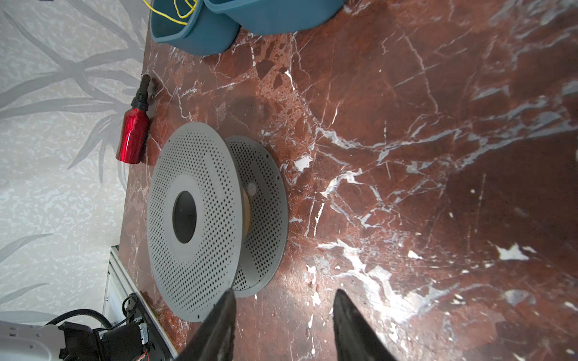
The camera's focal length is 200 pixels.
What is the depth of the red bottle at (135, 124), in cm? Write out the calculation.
Real size ≈ 19.5 cm
Edge pixels: (128, 163), (146, 74)
Apparent size = sqrt((146 - 128)^2 + (163 - 74)^2) = 91 px
Distance from the camera = focal length * real size / apparent size = 200 * 19.5 / 91 = 42.9 cm
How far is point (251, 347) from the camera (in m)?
0.242
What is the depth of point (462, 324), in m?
0.131
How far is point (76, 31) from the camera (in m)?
0.477
